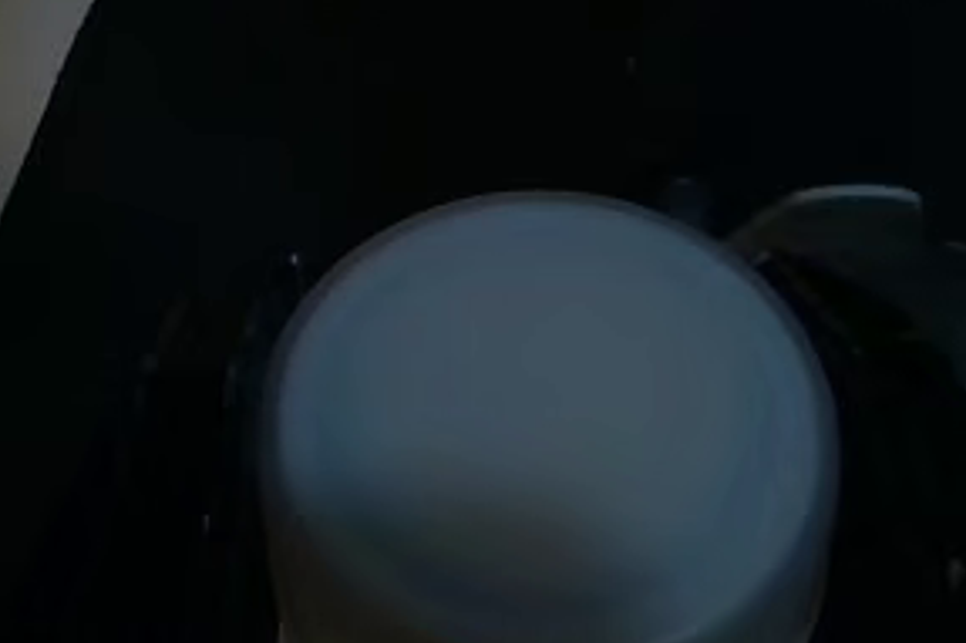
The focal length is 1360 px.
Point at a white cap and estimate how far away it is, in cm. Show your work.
Pixel: (550, 459)
Opposite edges: (267, 488), (833, 488)
Span in pixels = 833 - 267 = 566 px
Actual span: about 3.2 cm
Depth = focal length * actual span / span in pixels = 1360 * 3.2 / 566 = 7.7 cm
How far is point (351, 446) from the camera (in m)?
0.079
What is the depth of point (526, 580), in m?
0.074
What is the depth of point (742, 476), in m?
0.077
